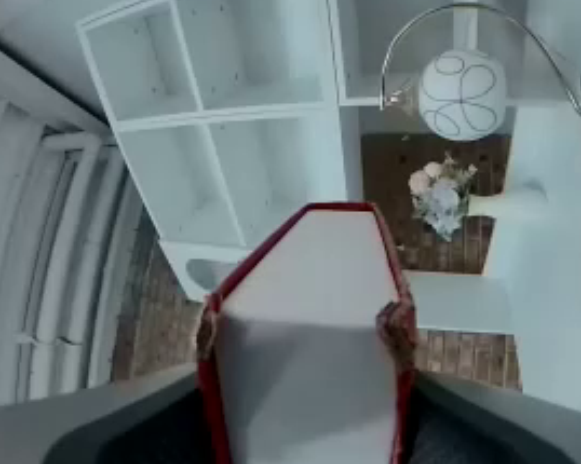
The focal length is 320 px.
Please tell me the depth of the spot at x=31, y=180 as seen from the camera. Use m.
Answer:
Approximately 1.46 m.
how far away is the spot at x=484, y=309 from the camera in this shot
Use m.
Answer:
Approximately 0.97 m.
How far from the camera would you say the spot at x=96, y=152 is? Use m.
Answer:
Approximately 1.43 m.
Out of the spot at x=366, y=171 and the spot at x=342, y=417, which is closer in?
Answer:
The spot at x=342, y=417.
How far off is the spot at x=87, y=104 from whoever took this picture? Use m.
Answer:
Approximately 1.52 m.
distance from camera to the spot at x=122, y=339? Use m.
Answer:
Approximately 1.59 m.
